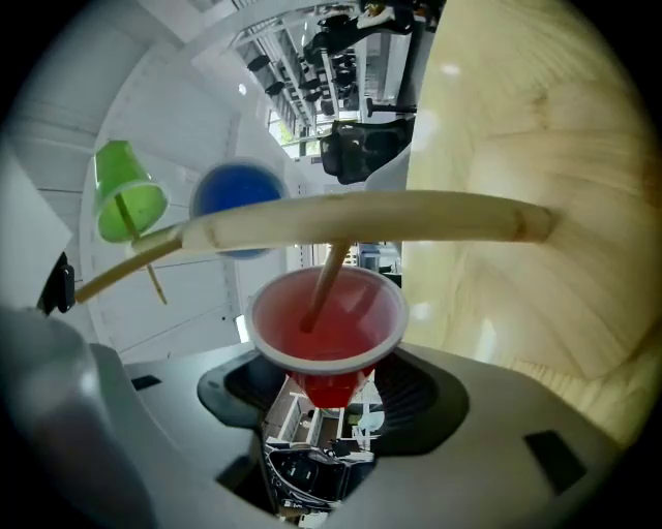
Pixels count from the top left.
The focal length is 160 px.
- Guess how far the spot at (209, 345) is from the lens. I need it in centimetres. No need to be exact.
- about 186 centimetres
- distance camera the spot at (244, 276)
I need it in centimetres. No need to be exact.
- about 248 centimetres
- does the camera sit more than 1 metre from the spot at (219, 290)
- yep
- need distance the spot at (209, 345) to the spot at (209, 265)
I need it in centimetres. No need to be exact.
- about 123 centimetres
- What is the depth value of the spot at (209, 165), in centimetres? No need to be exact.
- about 171 centimetres
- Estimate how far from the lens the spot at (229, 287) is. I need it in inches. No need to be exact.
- about 92 inches
